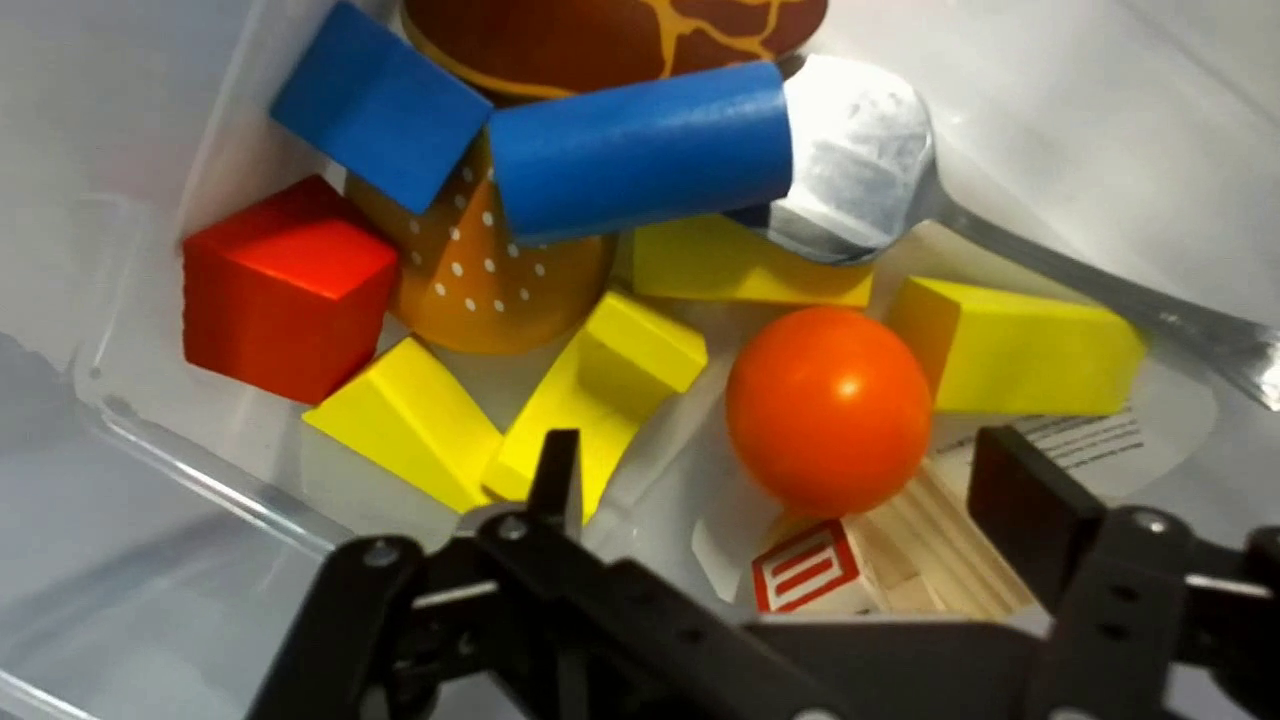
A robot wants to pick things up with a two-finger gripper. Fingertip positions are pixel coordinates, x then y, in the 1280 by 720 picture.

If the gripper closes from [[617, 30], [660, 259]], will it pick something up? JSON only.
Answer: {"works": true}

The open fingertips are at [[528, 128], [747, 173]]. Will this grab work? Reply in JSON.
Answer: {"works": false, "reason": "too_narrow"}

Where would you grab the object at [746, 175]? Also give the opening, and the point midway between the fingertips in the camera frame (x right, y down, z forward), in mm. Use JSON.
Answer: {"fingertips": [[618, 26], [660, 262]], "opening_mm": 51, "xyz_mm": [-1, -47, 162]}

